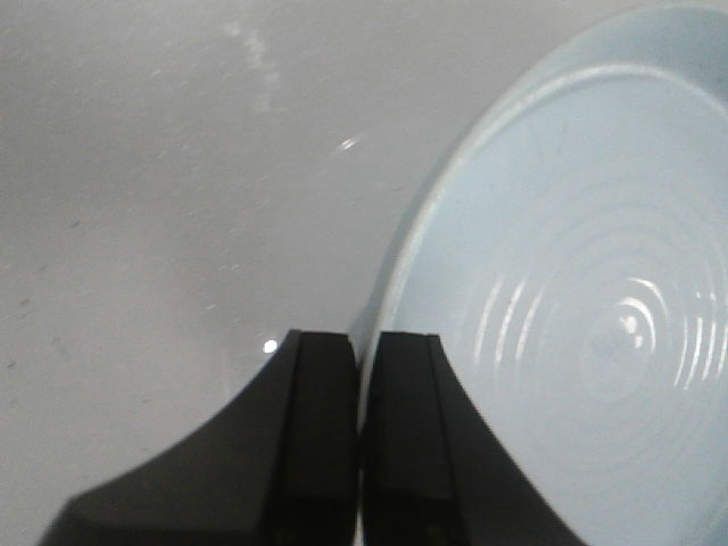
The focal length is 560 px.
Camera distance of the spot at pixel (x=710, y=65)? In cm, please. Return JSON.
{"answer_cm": 15.5}
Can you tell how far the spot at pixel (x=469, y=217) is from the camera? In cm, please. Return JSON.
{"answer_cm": 14.2}
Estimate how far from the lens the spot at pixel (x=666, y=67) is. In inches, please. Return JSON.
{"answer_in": 6.1}
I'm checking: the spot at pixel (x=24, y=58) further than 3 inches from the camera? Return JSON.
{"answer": true}
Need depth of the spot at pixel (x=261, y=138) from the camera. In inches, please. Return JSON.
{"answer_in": 8.0}
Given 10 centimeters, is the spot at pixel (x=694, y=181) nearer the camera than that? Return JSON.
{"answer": false}
